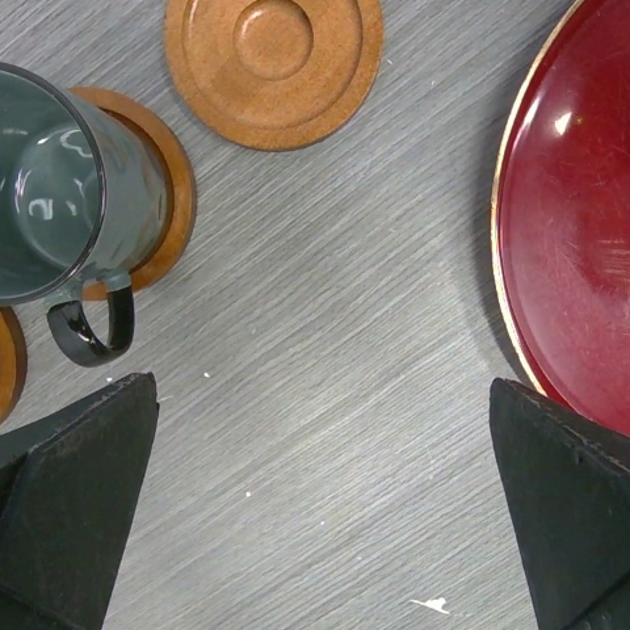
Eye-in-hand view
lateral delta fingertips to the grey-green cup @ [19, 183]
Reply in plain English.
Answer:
With respect to the gripper tips, the lateral displacement of the grey-green cup @ [19, 183] is 15 centimetres to the left.
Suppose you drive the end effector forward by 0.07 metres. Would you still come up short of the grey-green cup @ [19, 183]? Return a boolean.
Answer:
true
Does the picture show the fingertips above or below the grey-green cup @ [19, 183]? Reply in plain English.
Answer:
In the picture, the fingertips are below the grey-green cup @ [19, 183].
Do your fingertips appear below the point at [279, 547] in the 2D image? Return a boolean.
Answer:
False.
